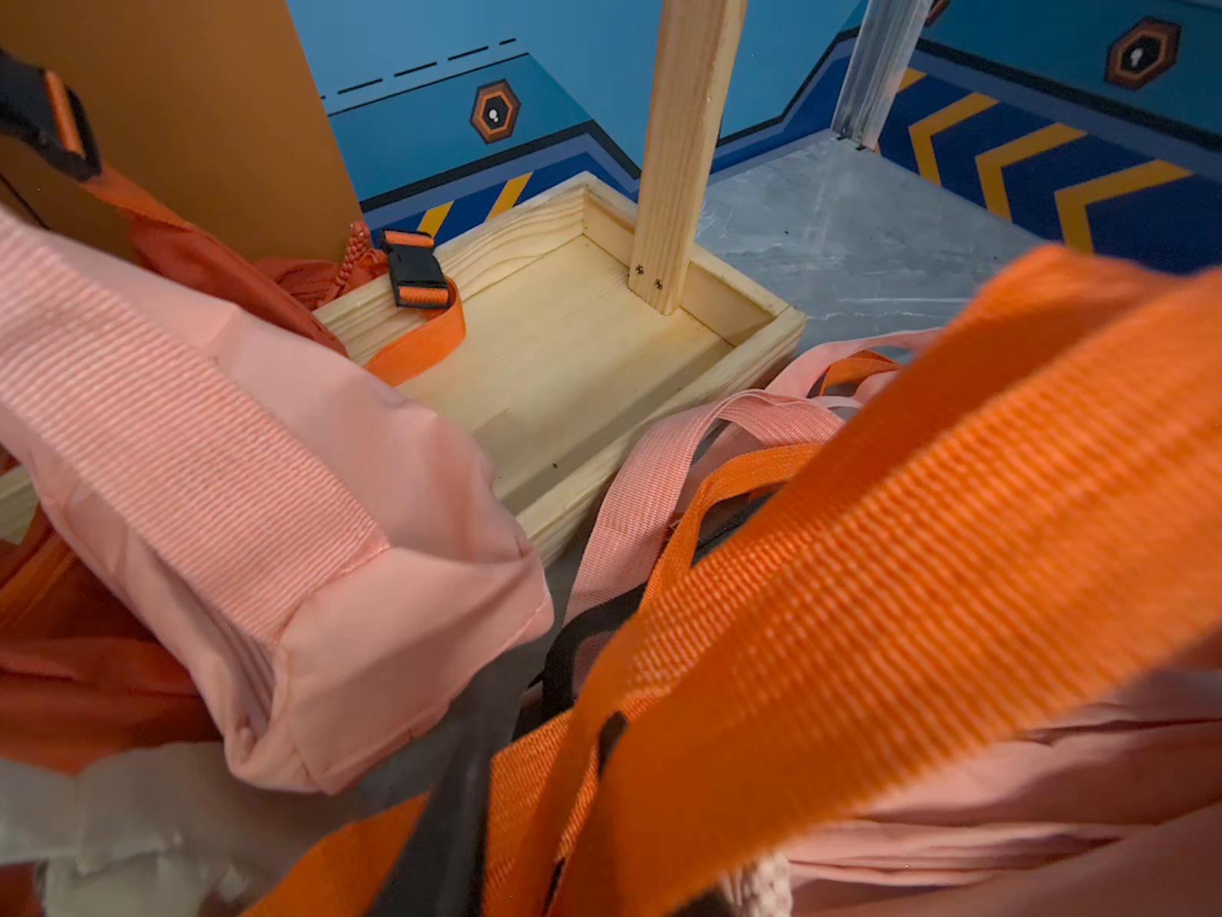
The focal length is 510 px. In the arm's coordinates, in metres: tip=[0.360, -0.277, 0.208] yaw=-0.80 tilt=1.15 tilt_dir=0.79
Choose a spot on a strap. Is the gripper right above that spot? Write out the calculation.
Strap: at (204, 472)
Spot straight below the gripper: (565, 830)
Offset right in the image ≈ -0.068 m
Offset up in the image ≈ 0.041 m
Image right, in the arm's axes = (cos(yaw), sin(yaw)) = (cos(-0.80), sin(-0.80)) = (0.697, -0.717)
Image up, in the arm's axes = (-sin(yaw), cos(yaw)) = (0.717, 0.697)
Move = offset right × image right + offset up × image up = -0.068 × (0.697, -0.717) + 0.041 × (0.717, 0.697) = (-0.018, 0.077) m
Goal = tip + move = (0.360, -0.277) + (-0.018, 0.077) = (0.342, -0.200) m
Length of the move = √((-0.018)² + 0.077²) = 0.079 m
Lined up (within 0.02 m)? 0.079 ≥ 0.02, so no
